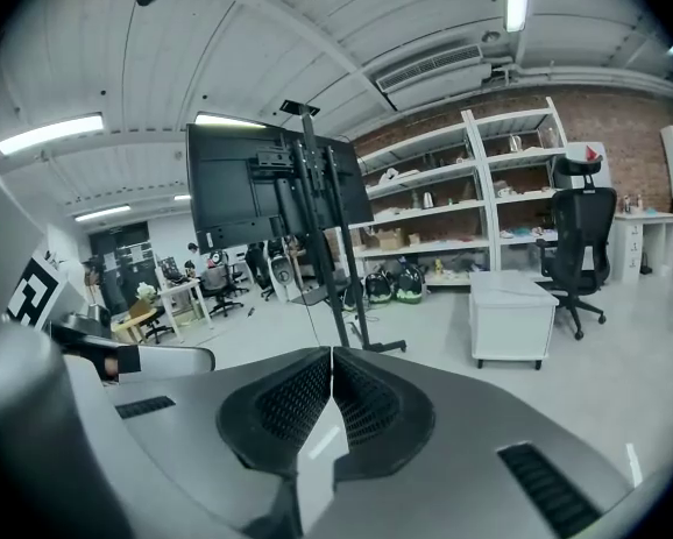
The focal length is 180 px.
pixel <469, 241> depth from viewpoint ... 1.71 meters.
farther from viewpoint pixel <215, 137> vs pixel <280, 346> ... Pixel <280, 346>.
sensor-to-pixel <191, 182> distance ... 0.63 meters.
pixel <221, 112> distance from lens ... 1.59 meters.
